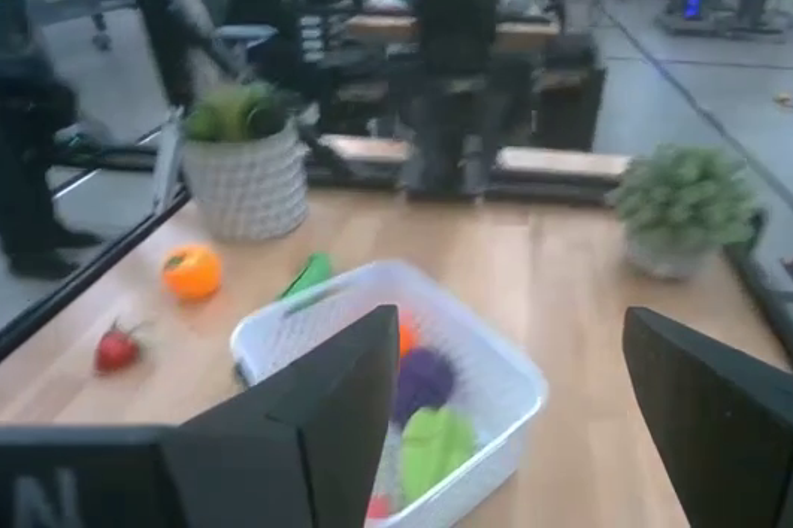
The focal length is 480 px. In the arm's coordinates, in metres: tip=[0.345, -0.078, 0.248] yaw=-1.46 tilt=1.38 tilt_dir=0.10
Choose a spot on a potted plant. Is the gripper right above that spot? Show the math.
Potted plant: pixel (680, 200)
Where the gripper would land: below the image
Error right in the image ≈ 0.221 m
Error up in the image ≈ 0.359 m
Image right, in the arm's axes = (cos(yaw), sin(yaw)) = (cos(-1.46), sin(-1.46)) = (0.111, -0.994)
Image up, in the arm's axes = (-sin(yaw), cos(yaw)) = (0.994, 0.111)
Move = error right * image right + error up * image up = 0.221 * (0.111, -0.994) + 0.359 * (0.994, 0.111) = (0.381, -0.180) m
Target = tip + move = (0.345, -0.078) + (0.381, -0.180) = (0.726, -0.258) m
Length of the move = sqrt(0.381^2 + (-0.180)^2) = 0.421 m
Lined up (within 0.02 m)? 0.421 >= 0.02, so no
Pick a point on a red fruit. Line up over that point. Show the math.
Red fruit: pixel (117, 351)
Where the gripper would land: below the image
Error right in the image ≈ -0.294 m
Error up in the image ≈ 0.227 m
Image right, in the arm's axes = (cos(yaw), sin(yaw)) = (cos(-1.46), sin(-1.46)) = (0.111, -0.994)
Image up, in the arm's axes = (-sin(yaw), cos(yaw)) = (0.994, 0.111)
Move = error right * image right + error up * image up = -0.294 * (0.111, -0.994) + 0.227 * (0.994, 0.111) = (0.193, 0.317) m
Target = tip + move = (0.345, -0.078) + (0.193, 0.317) = (0.538, 0.239) m
Length of the move = sqrt(0.193^2 + 0.317^2) = 0.371 m
Lined up before moving (within 0.02 m)? 0.371 >= 0.02, so no
